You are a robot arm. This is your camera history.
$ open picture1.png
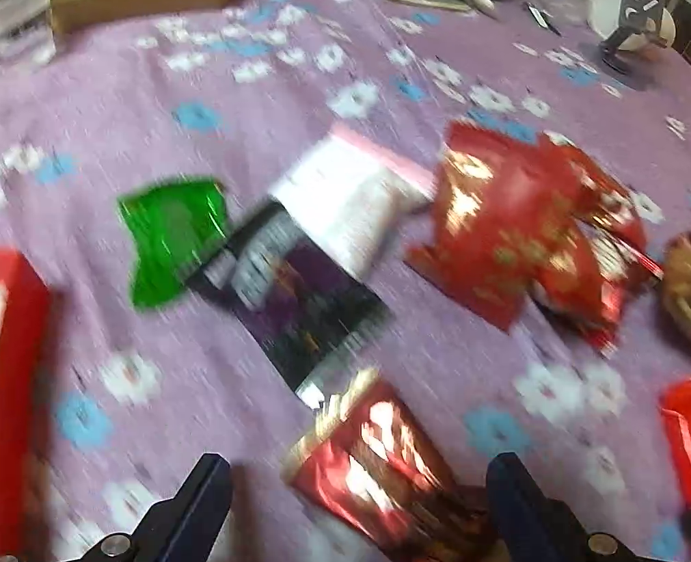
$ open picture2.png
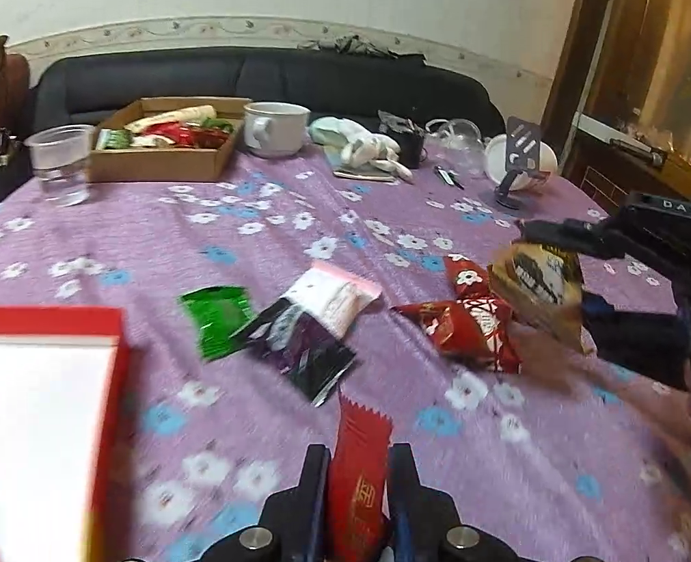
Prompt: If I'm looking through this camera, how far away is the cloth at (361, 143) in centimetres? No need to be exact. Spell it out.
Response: fifty-two centimetres

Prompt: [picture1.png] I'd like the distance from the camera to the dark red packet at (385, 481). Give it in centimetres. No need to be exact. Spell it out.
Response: eleven centimetres

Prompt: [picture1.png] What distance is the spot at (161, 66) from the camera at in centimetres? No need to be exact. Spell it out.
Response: twenty-three centimetres

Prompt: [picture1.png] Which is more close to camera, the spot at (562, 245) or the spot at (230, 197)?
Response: the spot at (562, 245)

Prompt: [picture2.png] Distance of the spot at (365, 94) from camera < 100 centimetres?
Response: no

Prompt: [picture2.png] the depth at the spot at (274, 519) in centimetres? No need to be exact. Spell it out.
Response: eight centimetres

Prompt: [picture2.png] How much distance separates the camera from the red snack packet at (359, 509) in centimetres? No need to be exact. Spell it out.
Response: eight centimetres

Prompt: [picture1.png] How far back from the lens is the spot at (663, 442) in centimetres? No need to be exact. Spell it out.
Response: fourteen centimetres

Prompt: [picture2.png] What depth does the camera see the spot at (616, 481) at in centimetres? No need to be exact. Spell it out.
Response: nineteen centimetres

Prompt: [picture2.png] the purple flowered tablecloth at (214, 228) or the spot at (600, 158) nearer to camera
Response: the purple flowered tablecloth at (214, 228)

